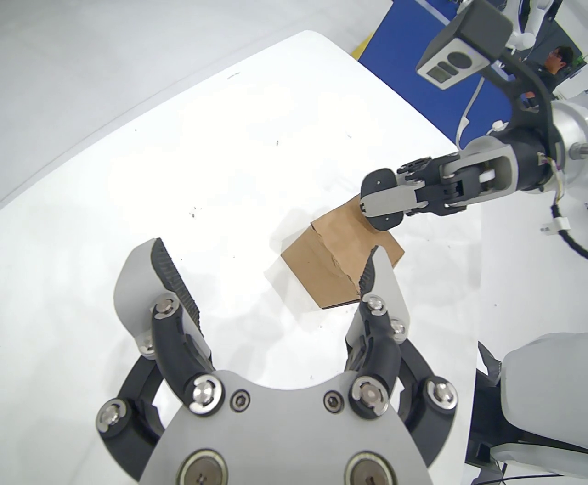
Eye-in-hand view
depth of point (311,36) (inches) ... 19.8
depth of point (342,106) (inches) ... 17.3
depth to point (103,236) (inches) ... 8.0
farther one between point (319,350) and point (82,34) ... point (82,34)
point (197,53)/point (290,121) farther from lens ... point (197,53)
